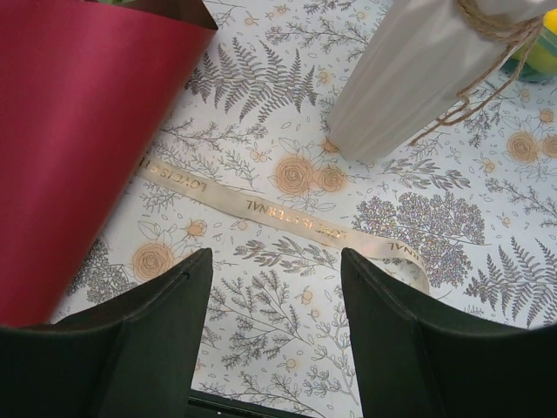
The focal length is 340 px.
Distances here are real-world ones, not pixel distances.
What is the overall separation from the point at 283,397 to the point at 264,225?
0.173 meters

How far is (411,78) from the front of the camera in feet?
0.724

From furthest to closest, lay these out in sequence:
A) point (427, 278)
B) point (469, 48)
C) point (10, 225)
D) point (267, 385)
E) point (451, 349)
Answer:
point (427, 278) > point (267, 385) > point (10, 225) > point (469, 48) > point (451, 349)

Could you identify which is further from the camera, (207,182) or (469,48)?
(207,182)

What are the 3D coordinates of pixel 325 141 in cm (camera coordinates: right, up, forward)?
(5.2, 7.9, 38.0)

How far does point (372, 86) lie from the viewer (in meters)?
0.258

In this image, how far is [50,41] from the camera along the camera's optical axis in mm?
274

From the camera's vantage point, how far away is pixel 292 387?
1.116ft

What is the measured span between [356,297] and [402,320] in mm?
44

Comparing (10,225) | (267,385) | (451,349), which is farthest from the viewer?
(267,385)

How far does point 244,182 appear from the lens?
364 mm

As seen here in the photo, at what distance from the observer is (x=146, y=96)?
0.990ft

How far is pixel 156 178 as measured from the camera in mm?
355

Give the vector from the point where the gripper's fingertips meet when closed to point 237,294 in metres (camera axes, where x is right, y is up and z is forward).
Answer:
(-0.041, -0.064, 0.198)

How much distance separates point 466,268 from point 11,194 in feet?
1.462

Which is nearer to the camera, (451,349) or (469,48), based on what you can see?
(451,349)

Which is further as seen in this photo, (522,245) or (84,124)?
(522,245)

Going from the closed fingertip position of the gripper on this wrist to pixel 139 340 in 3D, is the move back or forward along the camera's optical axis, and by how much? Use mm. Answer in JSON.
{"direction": "back", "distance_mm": 76}

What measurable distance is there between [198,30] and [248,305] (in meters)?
0.271

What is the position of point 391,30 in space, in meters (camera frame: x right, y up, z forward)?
(0.071, 0.116, 0.215)

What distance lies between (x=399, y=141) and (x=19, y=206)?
32.9cm

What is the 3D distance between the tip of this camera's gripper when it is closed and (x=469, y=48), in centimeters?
15.4

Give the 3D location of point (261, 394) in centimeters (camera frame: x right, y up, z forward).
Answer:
(-1.7, -17.9, 33.6)

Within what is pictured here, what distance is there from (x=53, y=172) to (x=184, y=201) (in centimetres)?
11.7

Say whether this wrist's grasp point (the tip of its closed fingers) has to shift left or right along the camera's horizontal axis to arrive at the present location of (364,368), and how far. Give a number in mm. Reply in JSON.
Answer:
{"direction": "right", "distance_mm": 29}

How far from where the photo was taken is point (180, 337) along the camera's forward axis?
102 mm

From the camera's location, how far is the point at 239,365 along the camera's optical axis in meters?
0.338
